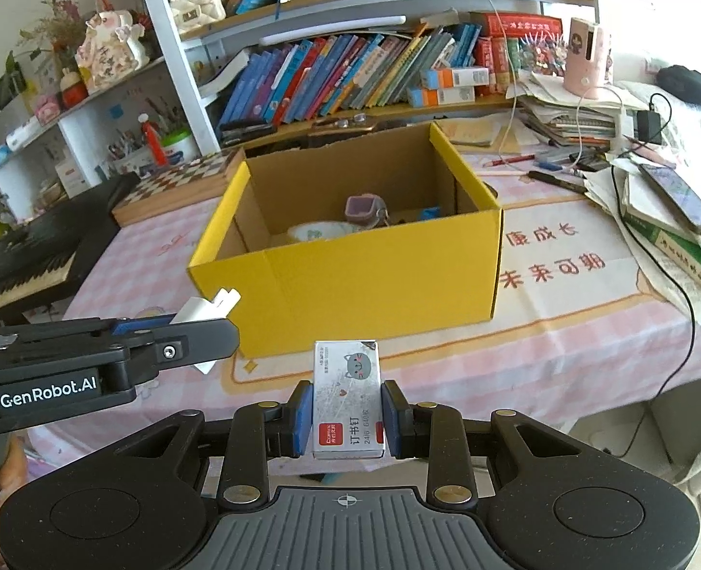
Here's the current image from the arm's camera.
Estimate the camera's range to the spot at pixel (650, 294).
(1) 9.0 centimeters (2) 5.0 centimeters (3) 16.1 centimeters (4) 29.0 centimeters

4

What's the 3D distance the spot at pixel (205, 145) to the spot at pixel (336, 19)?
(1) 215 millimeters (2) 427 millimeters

2

